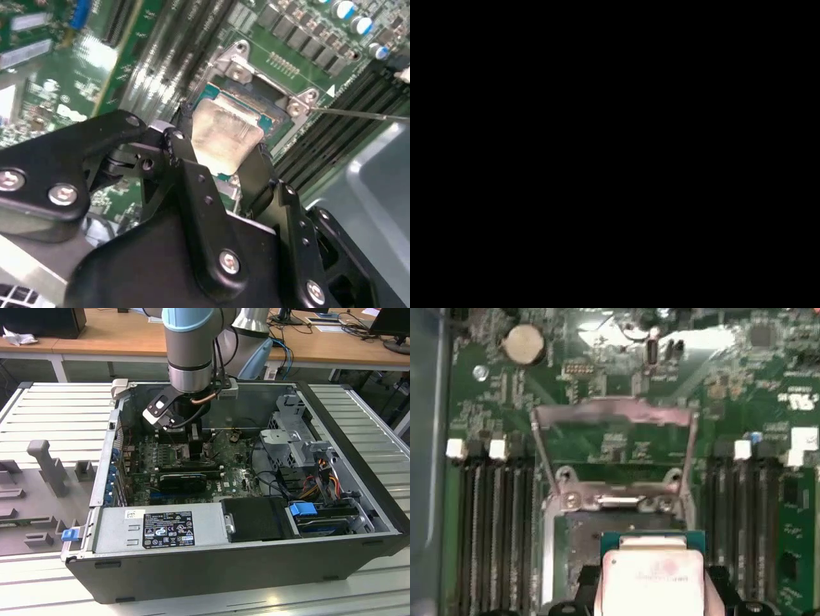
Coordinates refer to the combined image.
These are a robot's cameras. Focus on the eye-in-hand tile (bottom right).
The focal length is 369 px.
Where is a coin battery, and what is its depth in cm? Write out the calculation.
Position in the image: (523, 343)
Opposite edges: (510, 329), (540, 360)
Apparent size = sqrt((540 - 510)^2 + (360 - 329)^2) = 43 px
Physical size: about 2.2 cm
Depth = focal length * physical size / apparent size = 369 * 2.2 / 43 = 18.9 cm
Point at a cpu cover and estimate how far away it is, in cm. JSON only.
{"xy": [615, 408], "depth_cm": 18.8}
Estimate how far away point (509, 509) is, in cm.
18.5
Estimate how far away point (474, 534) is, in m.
0.185
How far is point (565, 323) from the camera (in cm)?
19.2
